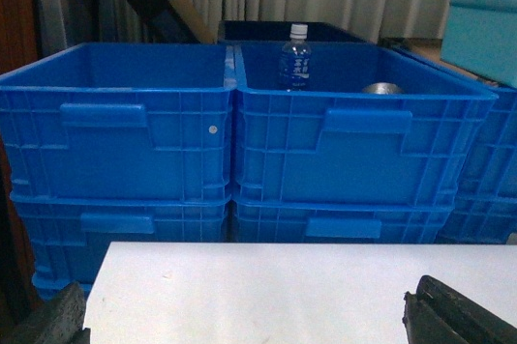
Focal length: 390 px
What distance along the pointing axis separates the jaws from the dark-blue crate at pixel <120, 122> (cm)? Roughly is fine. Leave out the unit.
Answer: 38
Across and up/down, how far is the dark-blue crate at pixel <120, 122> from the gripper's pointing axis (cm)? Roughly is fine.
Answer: 12 left, 8 down
